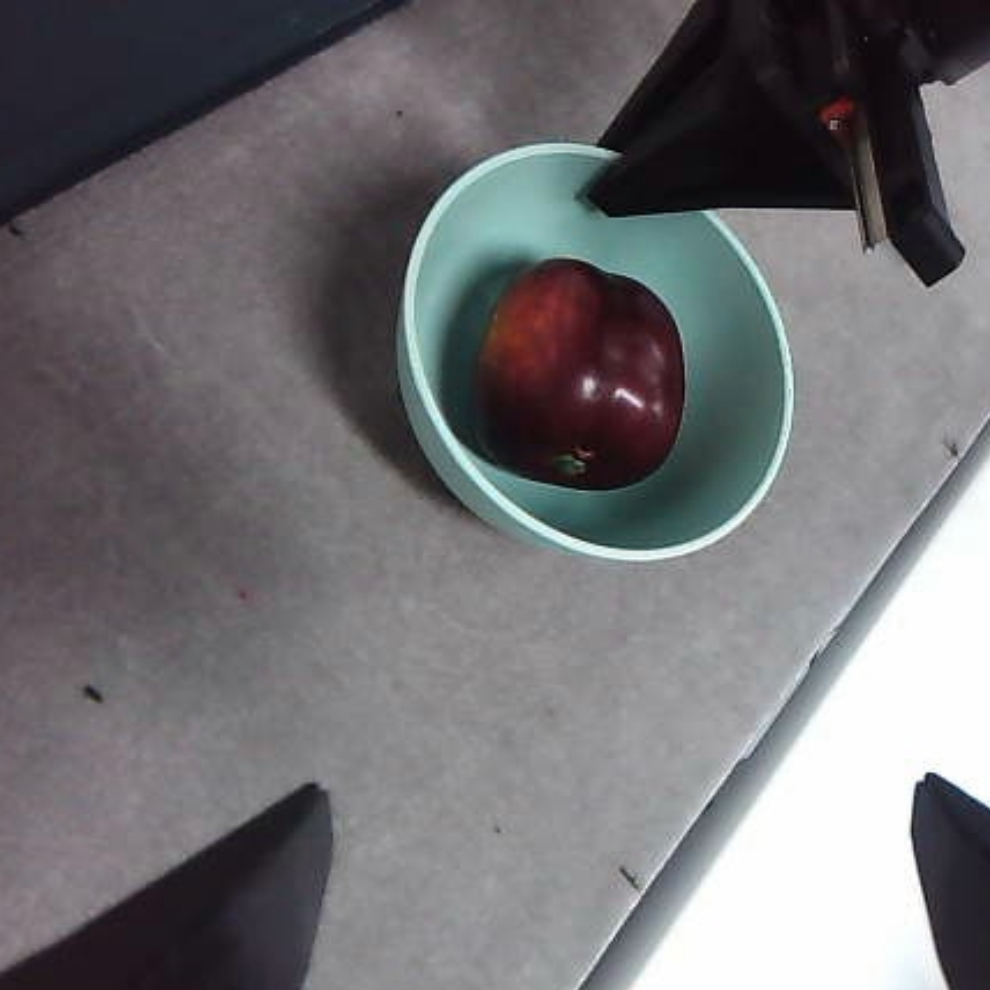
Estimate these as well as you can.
[request] L/R offset to the bowl near (512, 213) from the tips?
[reply] Left by 1.4 inches
[request] How far should I advance the hand so its fingertips are level with the bowl near (512, 213)?
[reply] 8.6 inches
[request] on the wrist cam picture how far up or down is the bowl near (512, 213) from where the fingers aim
[reply] Up by 2.3 inches
